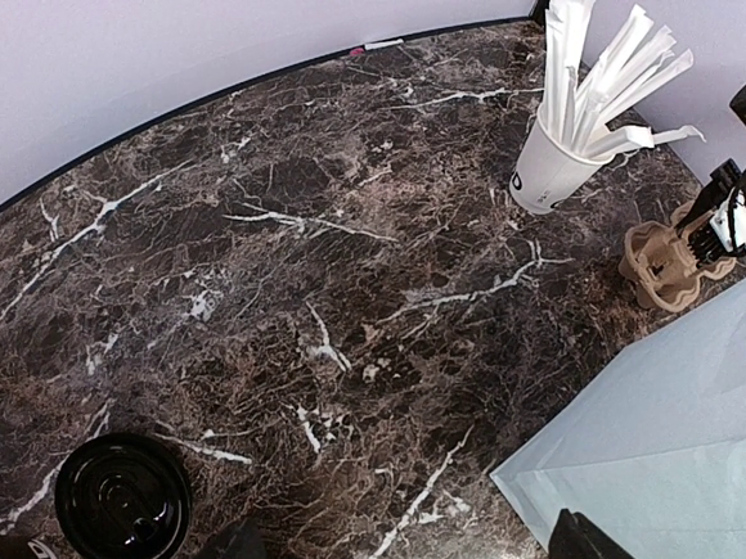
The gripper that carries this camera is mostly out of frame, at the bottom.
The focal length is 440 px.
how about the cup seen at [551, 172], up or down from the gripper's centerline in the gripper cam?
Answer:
Up.
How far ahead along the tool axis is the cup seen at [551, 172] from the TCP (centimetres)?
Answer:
About 36.1 centimetres.
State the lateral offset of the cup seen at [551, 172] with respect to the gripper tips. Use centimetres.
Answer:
14.5 centimetres right.
